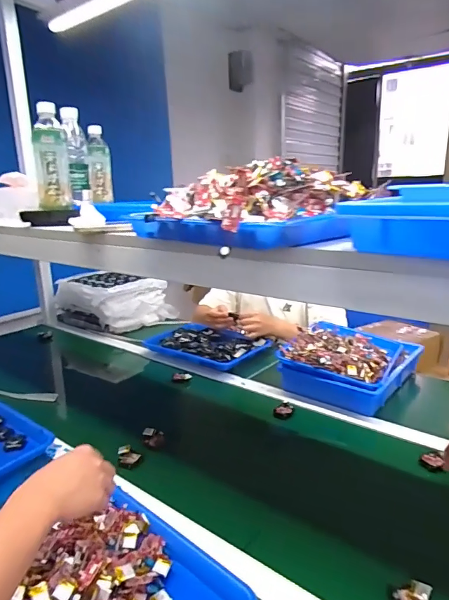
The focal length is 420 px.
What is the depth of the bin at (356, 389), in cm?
106.2
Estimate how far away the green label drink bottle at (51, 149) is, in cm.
81.3
